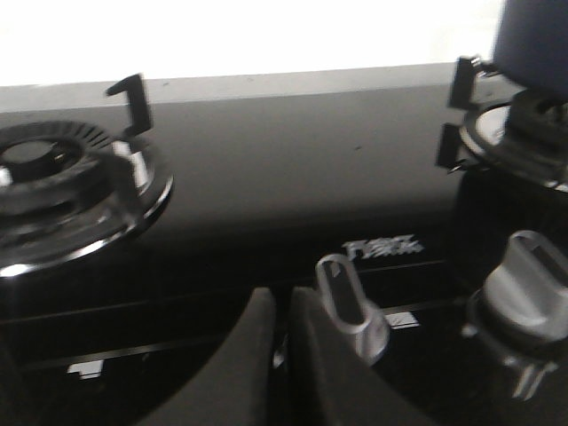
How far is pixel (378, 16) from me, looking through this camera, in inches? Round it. Close to 22 inches.
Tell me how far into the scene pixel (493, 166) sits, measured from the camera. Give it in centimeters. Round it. Close to 35 centimeters.
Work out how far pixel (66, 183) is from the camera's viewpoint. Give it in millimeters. Somewhere near 273 millimeters.
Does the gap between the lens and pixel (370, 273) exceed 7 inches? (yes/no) Yes.
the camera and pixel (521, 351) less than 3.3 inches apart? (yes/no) No.
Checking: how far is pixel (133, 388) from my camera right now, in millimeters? About 188 millimeters from the camera.
